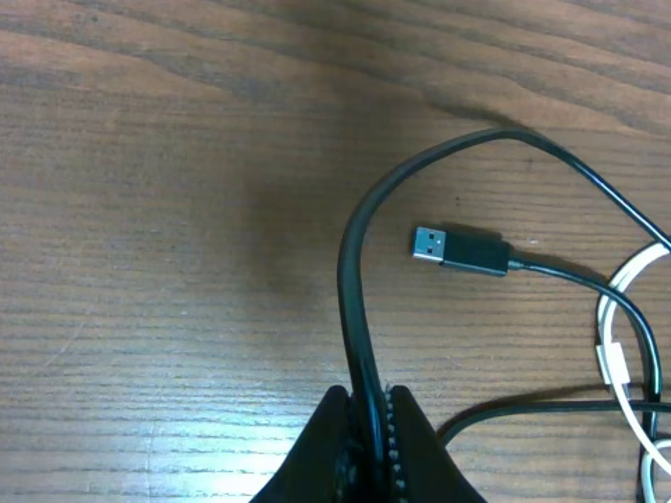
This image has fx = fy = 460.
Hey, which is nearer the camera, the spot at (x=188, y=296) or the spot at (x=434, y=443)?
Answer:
Pretty sure it's the spot at (x=434, y=443).
